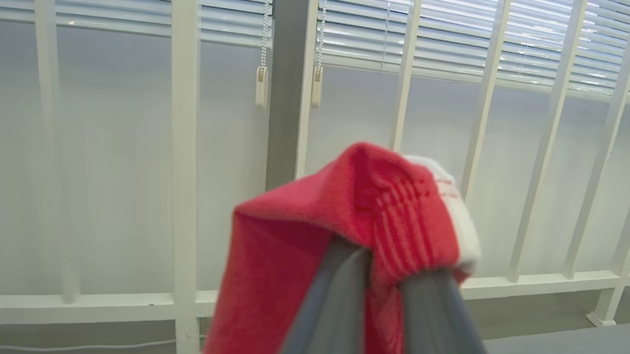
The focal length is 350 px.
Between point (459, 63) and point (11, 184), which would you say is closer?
point (459, 63)

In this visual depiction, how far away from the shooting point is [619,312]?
100.8cm

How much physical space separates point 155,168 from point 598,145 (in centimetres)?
120.8

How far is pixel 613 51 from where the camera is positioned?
30.50 inches

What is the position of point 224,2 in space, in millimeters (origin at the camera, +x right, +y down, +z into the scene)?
(-188, -364, 746)

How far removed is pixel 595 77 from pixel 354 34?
650 millimetres

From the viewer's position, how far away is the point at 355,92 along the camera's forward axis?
862mm

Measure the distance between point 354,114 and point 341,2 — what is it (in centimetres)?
27.7

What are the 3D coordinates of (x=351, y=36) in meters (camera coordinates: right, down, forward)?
(0.074, -0.291, 0.710)

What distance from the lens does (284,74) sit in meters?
0.820

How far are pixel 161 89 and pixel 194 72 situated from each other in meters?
0.258

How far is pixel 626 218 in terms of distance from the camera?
950mm

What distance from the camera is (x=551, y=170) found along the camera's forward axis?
0.909m

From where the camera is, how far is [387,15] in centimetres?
70.9

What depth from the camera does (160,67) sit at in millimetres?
841

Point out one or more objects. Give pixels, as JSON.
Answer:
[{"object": "clothing", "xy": [341, 208]}]

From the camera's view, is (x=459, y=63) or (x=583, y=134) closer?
(x=459, y=63)
